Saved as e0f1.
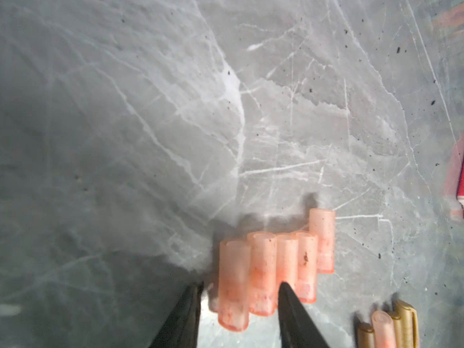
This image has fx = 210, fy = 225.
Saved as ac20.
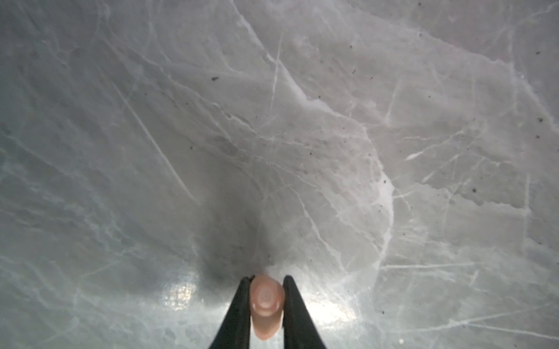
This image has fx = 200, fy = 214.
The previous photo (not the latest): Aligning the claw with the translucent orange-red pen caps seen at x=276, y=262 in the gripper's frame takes 0.7 inches right and 0.0 inches up.
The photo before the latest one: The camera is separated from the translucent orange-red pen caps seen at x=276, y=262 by 4.3 inches.
